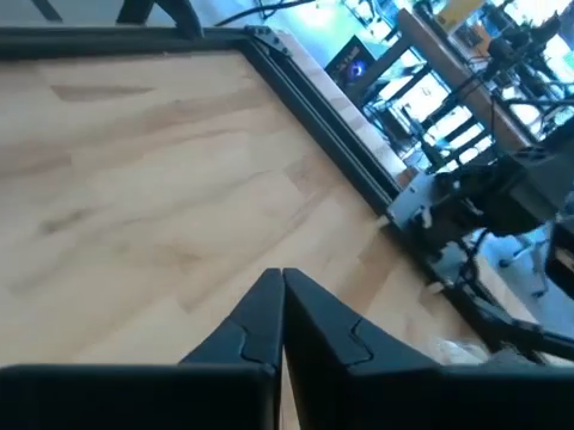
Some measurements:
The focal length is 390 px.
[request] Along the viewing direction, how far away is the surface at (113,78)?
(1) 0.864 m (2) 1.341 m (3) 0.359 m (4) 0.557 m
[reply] 3
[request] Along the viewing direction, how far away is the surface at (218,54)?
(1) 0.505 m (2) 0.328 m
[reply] 1
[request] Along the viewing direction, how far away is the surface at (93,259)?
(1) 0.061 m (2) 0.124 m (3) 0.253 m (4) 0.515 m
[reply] 3
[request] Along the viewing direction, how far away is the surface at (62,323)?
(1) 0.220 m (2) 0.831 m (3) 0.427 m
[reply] 1
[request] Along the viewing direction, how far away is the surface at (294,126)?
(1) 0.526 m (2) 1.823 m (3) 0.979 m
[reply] 1
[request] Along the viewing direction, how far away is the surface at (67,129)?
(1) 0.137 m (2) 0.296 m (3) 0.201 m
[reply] 2
